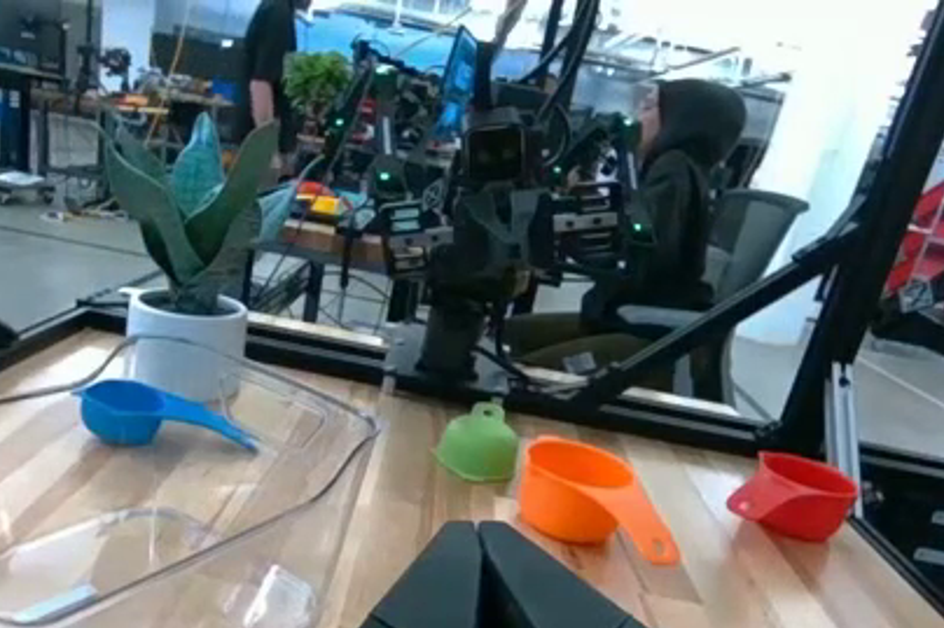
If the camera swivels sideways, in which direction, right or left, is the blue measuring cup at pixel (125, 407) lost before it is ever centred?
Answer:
right
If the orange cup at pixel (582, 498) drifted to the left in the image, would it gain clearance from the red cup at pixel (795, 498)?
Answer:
yes
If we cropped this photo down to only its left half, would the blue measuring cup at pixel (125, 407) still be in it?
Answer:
yes
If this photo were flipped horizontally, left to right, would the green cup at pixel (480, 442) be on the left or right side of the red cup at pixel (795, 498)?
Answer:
right
